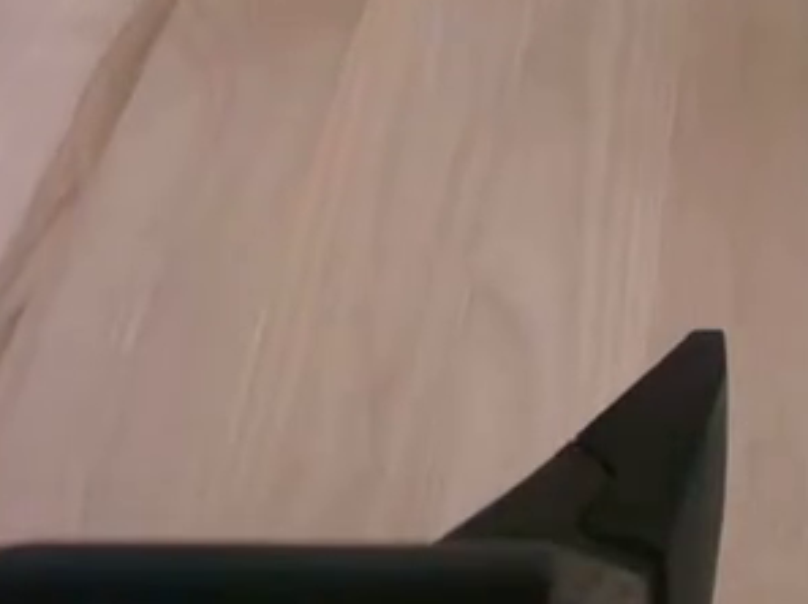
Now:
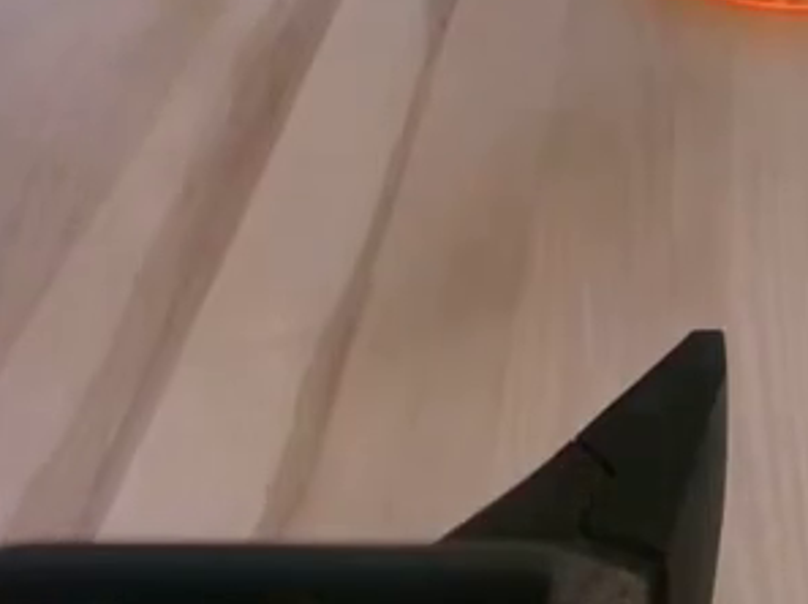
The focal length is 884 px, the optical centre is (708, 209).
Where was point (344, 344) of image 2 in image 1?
[138, 43]
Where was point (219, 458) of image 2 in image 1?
out of view
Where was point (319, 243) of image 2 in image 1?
out of view
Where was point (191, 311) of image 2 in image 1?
out of view
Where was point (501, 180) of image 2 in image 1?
out of view
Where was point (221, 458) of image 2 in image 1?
out of view
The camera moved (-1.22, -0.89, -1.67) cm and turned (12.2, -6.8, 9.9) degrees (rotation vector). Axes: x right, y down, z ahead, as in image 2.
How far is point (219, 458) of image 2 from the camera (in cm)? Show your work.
In image 1: out of view, so can't triangulate
Depth by eye ≈ 22.9 cm
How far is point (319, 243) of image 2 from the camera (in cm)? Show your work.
In image 1: out of view, so can't triangulate
Depth by eye ≈ 27.7 cm
